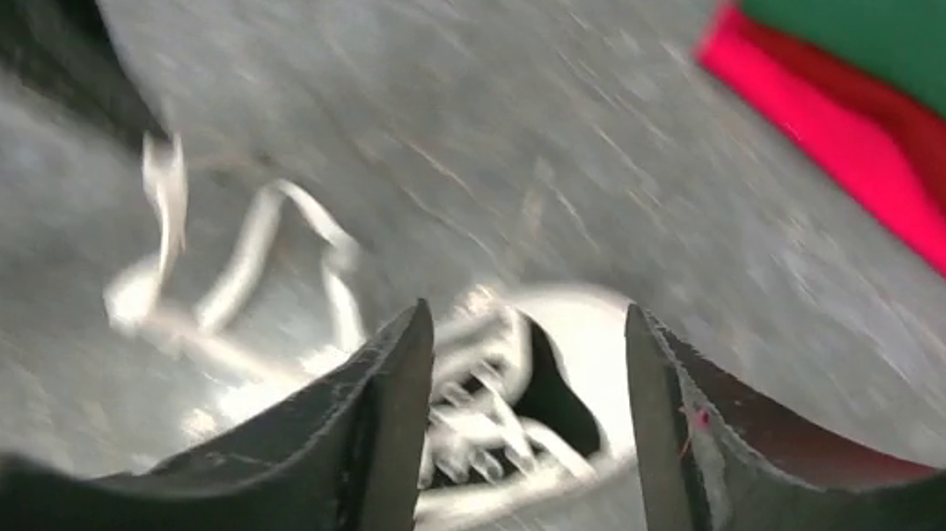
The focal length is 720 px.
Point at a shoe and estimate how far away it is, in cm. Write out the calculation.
Location: (531, 409)
Endpoints: (512, 295), (523, 503)
Span in the image = sqrt((523 - 512)**2 + (503 - 295)**2) = 208 px
Real span ~ 9.1 cm
Depth = focal length * real span / span in the image = 720 * 9.1 / 208 = 31.5 cm
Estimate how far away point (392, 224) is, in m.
0.386
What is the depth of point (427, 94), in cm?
40.7
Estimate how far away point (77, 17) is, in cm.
16.7
